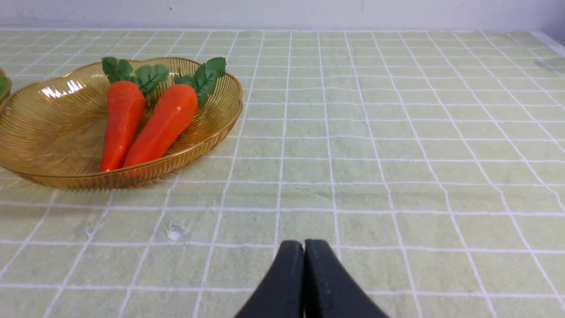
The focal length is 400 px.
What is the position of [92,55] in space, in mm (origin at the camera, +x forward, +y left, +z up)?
(625, 308, 172)

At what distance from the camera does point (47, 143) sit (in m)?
0.42

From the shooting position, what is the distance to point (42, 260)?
0.30 metres

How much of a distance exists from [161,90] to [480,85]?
417mm

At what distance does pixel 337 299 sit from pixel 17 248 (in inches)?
12.50

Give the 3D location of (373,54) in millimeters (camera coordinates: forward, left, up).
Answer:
(636, -130, 177)

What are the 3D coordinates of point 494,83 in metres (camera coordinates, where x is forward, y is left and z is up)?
(0.548, -0.276, 0.113)

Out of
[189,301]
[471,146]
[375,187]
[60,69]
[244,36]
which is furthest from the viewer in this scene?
[244,36]

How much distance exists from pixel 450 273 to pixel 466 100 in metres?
0.29

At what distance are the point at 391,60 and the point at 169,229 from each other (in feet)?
1.44

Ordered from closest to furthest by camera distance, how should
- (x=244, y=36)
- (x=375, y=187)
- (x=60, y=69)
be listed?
(x=375, y=187) < (x=60, y=69) < (x=244, y=36)

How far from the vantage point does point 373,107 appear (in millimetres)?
498

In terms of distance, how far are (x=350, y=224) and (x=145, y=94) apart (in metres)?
0.30

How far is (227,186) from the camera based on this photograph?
370 millimetres

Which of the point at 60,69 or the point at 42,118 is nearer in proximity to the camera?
the point at 42,118

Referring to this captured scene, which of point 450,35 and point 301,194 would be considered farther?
point 450,35

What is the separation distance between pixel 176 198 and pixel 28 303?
0.13 metres

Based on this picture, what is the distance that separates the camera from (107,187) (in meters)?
0.35

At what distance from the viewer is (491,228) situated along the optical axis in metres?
0.33

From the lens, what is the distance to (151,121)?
0.40 m

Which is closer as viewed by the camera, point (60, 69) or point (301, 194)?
point (301, 194)

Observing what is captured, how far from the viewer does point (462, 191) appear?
36.3cm

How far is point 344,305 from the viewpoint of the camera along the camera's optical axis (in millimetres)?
80
